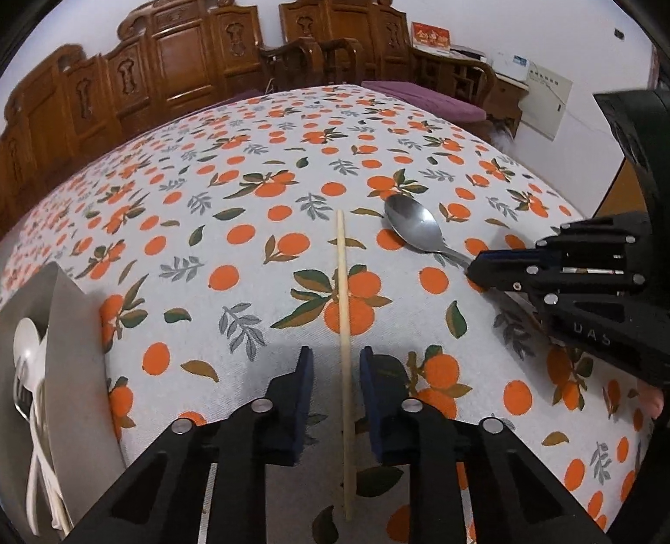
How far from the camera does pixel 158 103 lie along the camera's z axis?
0.76m

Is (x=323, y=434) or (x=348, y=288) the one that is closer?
(x=323, y=434)

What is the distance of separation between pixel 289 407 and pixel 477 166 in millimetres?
322

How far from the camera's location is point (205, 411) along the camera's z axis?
0.11 meters

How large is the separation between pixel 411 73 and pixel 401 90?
0.45 metres

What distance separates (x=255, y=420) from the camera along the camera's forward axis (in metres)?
0.07

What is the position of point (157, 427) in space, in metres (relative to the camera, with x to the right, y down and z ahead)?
(-0.094, 0.079, 0.099)

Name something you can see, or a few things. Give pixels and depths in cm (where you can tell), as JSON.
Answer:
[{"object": "grey tray", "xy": [73, 340]}, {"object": "wooden chopstick", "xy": [343, 306], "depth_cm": 14.8}]

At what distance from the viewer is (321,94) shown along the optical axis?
0.47 m

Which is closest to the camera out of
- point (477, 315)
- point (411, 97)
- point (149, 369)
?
point (149, 369)

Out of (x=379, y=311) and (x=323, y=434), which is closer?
(x=323, y=434)

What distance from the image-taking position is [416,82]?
44.91 inches

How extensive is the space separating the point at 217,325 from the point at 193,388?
1.55 inches

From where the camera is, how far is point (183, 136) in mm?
350

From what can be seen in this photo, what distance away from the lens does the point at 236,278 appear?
6.36 inches

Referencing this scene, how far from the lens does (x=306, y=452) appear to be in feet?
0.33

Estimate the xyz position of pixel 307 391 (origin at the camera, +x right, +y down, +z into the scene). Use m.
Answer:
(-0.010, 0.045, 0.094)

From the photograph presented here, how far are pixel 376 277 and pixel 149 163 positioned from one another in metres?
0.36
